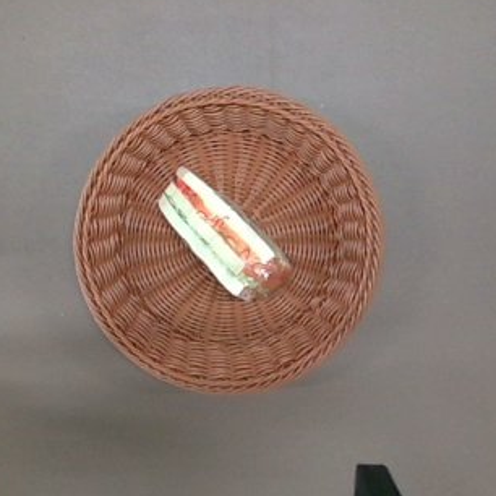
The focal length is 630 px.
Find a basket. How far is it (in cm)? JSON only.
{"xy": [255, 143], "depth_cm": 59.4}
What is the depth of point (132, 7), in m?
0.589
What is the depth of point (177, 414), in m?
0.649
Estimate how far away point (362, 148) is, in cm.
61.5
